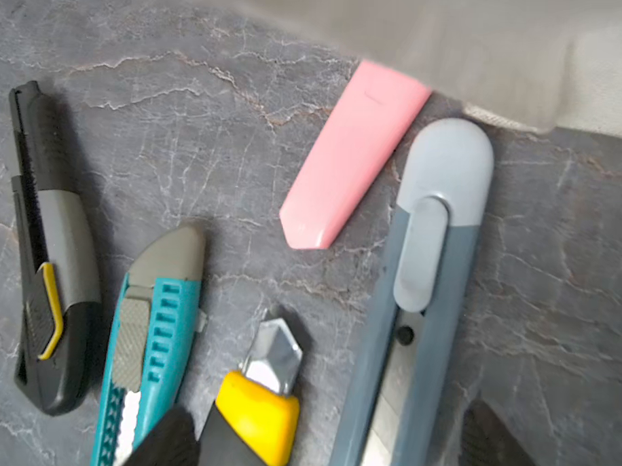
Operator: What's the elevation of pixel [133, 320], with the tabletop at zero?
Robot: It's 1.5cm up.
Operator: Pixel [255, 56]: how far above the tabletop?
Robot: It's 0.0cm up.
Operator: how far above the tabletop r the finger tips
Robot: The tips are 6.2cm up.
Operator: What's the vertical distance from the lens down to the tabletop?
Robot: The camera is at 16.1cm.
